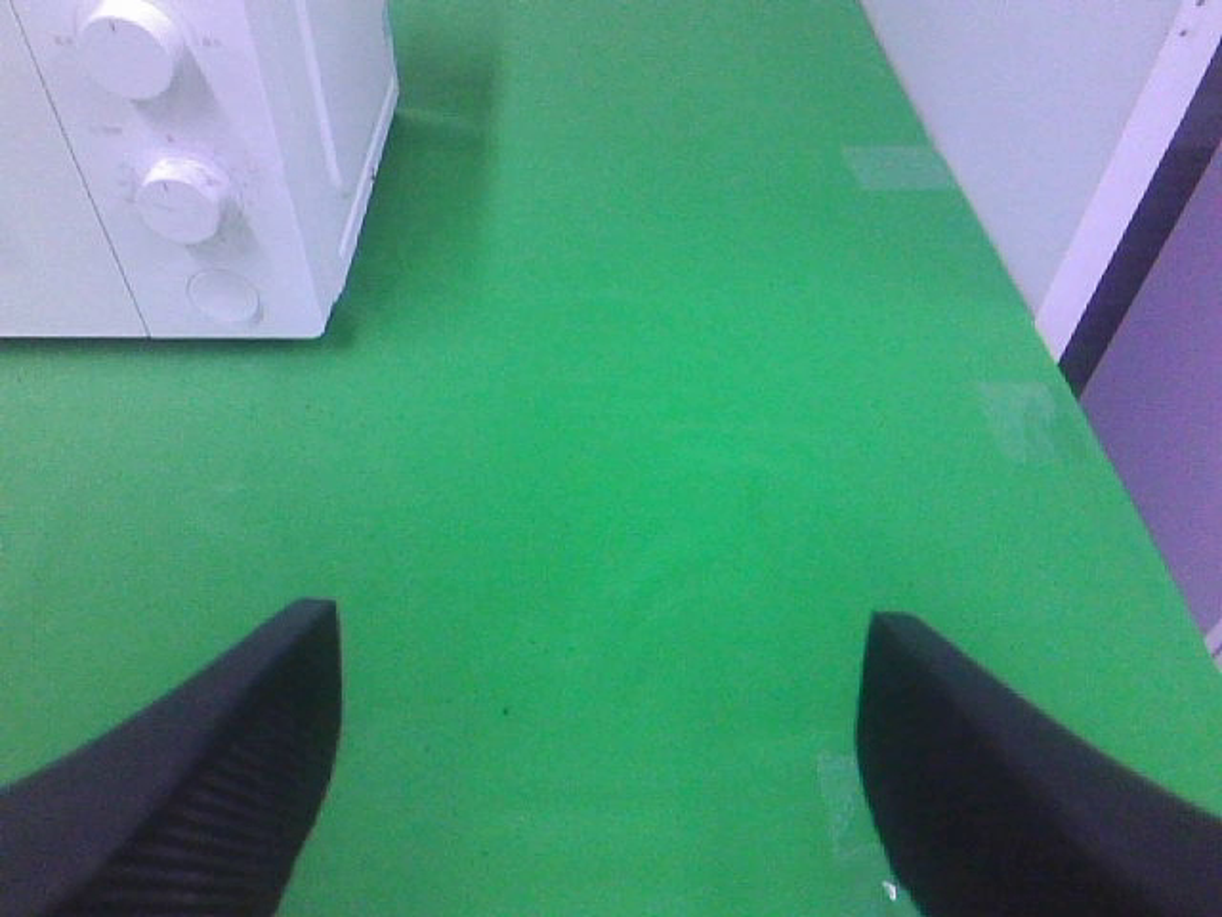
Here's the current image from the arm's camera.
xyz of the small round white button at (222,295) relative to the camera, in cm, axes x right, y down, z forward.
(-19.9, -6.6, 48.9)
